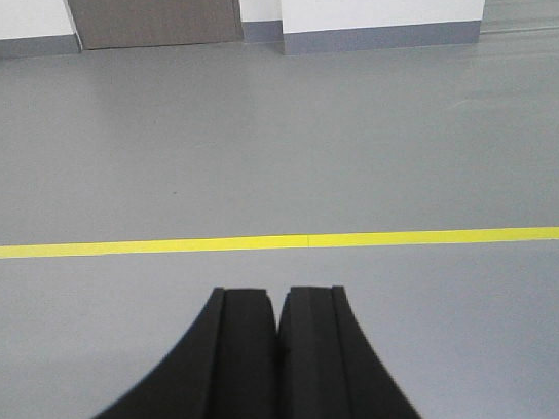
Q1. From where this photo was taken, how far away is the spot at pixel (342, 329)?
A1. About 10.9 cm

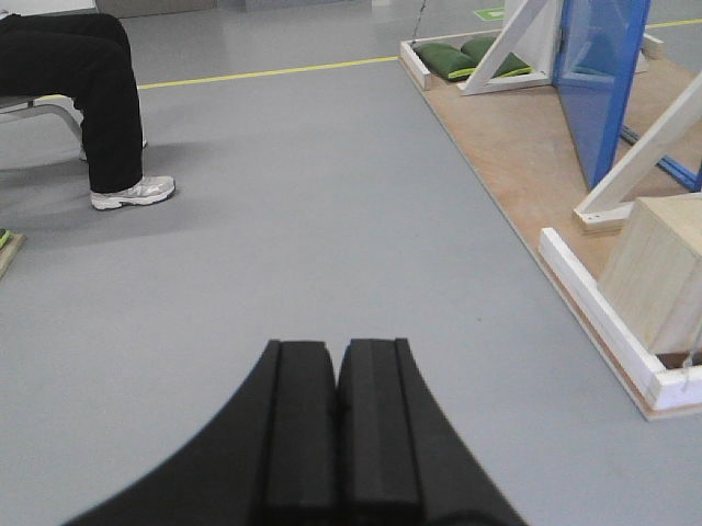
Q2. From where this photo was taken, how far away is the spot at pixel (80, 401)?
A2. About 125.1 cm

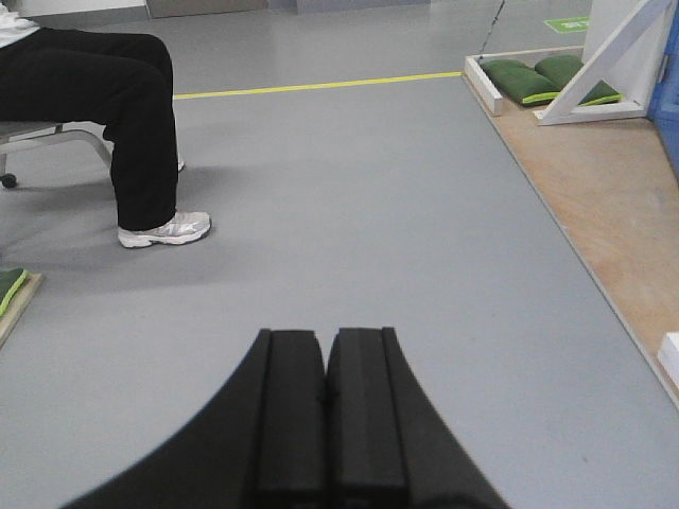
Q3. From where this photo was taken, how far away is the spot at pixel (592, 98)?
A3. About 214.0 cm

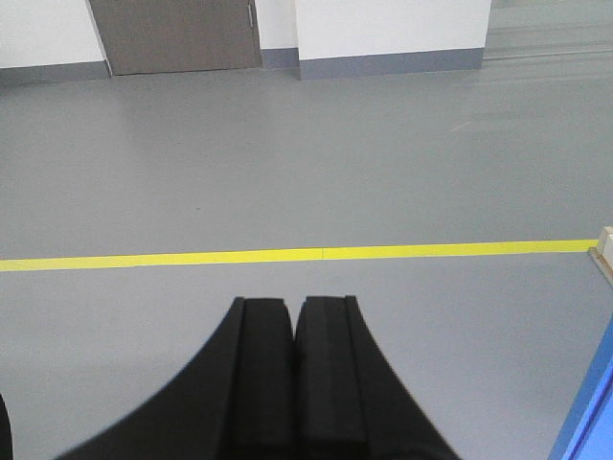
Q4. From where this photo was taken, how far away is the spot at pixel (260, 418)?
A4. About 8.8 cm

